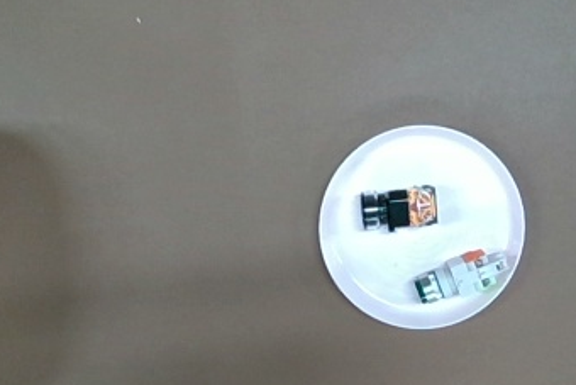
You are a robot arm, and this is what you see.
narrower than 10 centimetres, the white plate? no
